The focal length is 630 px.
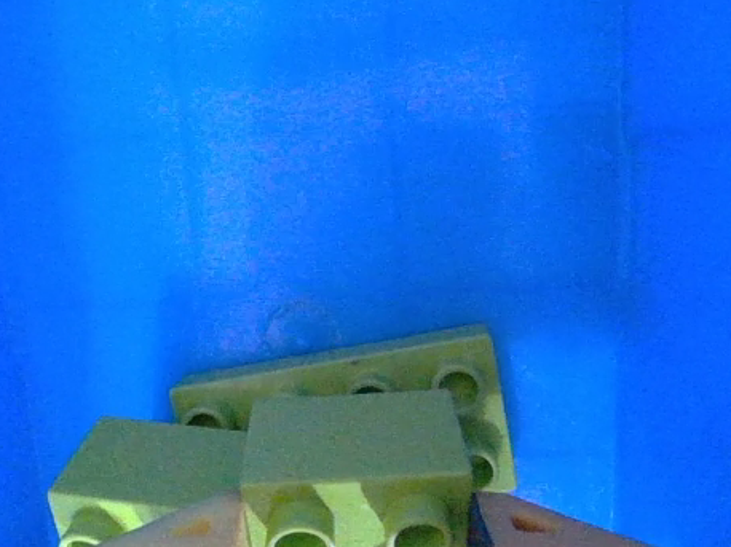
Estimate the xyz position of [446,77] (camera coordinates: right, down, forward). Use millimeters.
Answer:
(15, -36, 117)

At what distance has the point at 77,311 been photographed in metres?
0.129

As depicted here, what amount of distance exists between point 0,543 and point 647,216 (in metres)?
0.141

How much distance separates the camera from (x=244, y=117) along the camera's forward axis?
4.75 inches

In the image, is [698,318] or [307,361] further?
[307,361]

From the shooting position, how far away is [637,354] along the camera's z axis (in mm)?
116

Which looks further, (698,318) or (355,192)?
(355,192)

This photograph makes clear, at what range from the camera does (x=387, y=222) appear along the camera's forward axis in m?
0.122

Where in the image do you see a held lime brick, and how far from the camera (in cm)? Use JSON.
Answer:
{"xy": [359, 468], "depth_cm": 8.2}

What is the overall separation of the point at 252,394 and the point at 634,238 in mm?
77

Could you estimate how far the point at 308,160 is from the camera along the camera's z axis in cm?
12.1

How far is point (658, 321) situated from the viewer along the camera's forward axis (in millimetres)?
109

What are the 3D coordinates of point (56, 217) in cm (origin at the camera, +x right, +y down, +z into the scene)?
(-6.2, -1.1, 12.6)

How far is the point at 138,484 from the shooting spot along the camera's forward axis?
0.103 metres

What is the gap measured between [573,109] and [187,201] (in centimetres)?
7.5

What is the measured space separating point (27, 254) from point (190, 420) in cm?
4.8

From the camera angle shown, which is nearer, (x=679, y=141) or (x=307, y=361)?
(x=679, y=141)

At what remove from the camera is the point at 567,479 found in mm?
126
